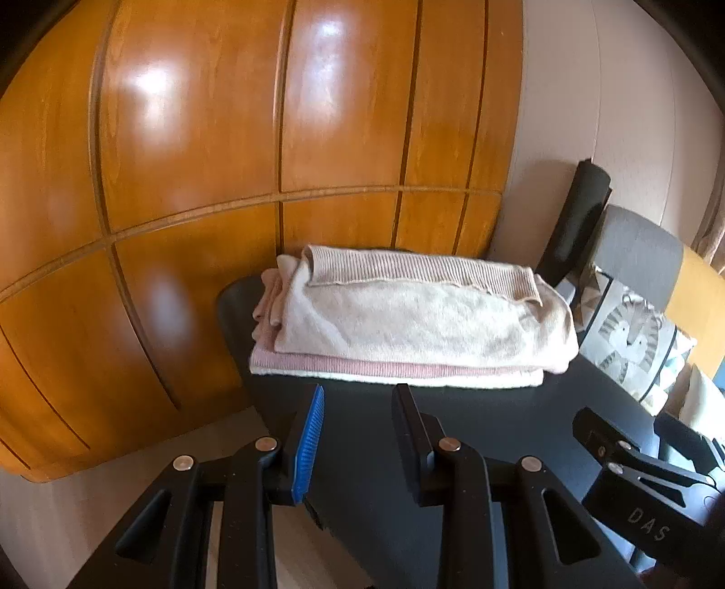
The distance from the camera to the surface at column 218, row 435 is 79.0 centimeters.
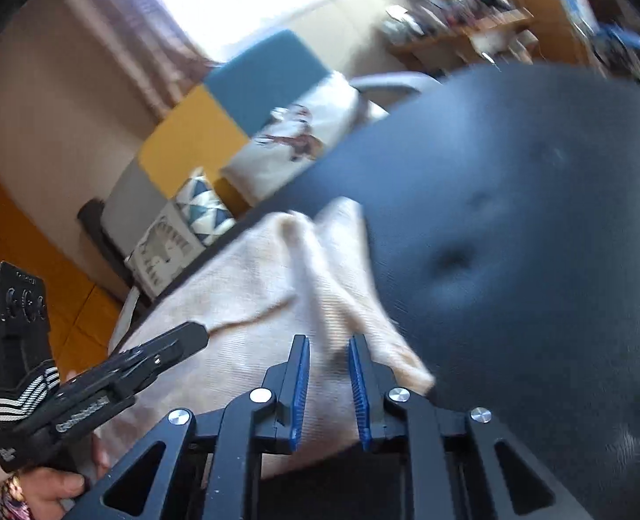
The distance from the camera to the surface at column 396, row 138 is 29.5 centimeters.
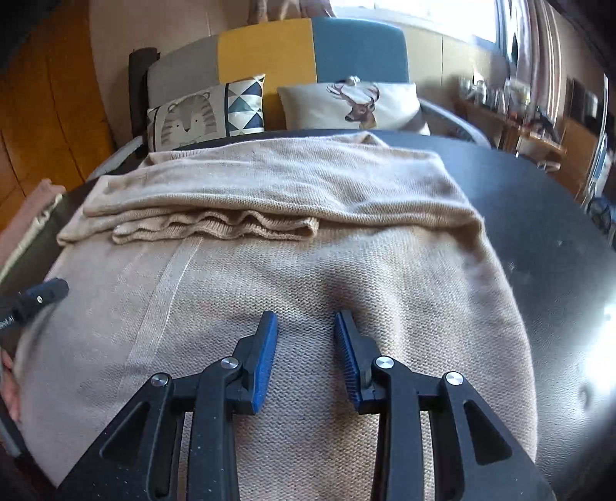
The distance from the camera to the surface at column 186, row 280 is 14.6 centimeters.
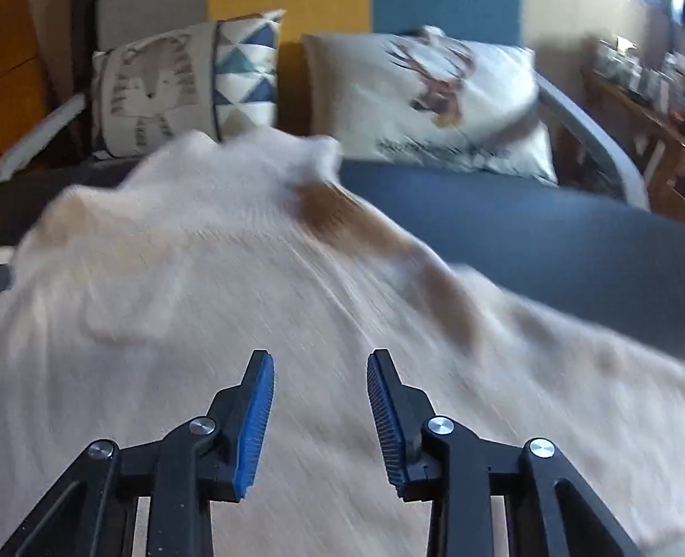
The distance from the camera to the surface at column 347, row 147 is 59.9 centimeters.
